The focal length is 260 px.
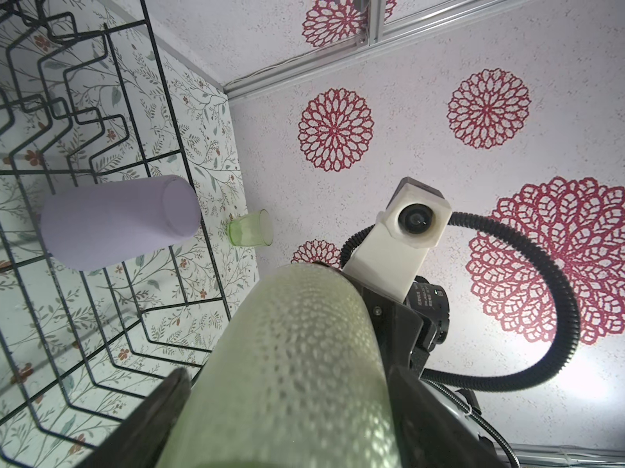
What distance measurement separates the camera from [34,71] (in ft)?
0.872

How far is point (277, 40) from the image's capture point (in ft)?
2.009

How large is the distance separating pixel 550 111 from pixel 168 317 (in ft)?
2.957

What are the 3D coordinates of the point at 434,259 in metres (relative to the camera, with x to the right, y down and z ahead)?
(0.322, 0.064, 0.727)

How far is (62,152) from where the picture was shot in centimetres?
28.4

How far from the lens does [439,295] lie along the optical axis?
0.931 ft

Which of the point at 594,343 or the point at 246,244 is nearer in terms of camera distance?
the point at 246,244

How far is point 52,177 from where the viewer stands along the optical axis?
27.1cm

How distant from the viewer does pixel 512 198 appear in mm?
678

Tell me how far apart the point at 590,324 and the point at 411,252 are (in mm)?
782

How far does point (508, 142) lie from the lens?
2.187 feet

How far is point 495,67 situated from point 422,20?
0.203 meters

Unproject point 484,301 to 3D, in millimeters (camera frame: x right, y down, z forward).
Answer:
(441, 163, 715)

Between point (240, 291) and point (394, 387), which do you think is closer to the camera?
point (394, 387)

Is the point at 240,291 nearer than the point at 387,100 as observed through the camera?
Yes

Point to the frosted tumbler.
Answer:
(292, 320)

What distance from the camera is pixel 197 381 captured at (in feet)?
0.267

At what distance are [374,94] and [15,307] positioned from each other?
30.48 inches
